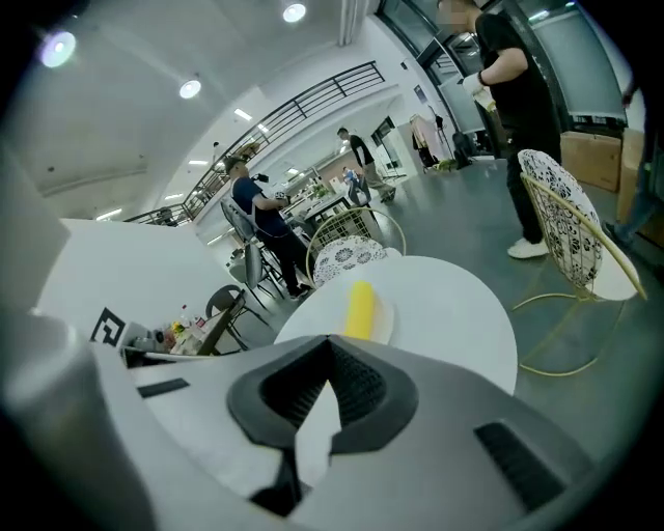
corn visible: YES.
plate position in the image: column 386, row 317
